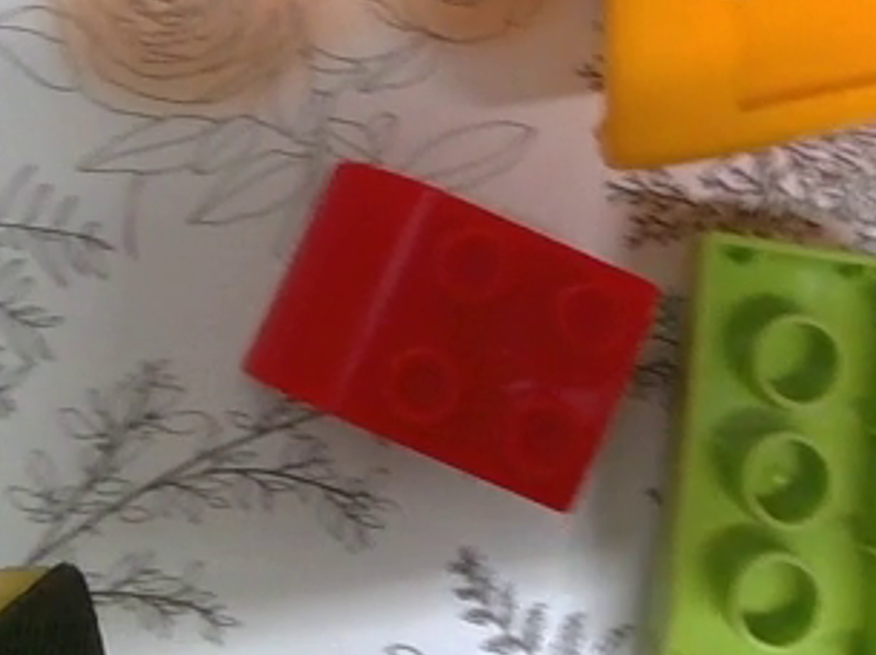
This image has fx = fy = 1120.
Q: Pushing the lime green brick at (788, 492) leftward: does that bring it nearer the image centre?
A: yes
Q: Suppose a hand passes sideways just in front of the lens, blocking the red lego at (432, 320) later than the lime green brick at (788, 492). From which side, left or right, did it enter?
A: right
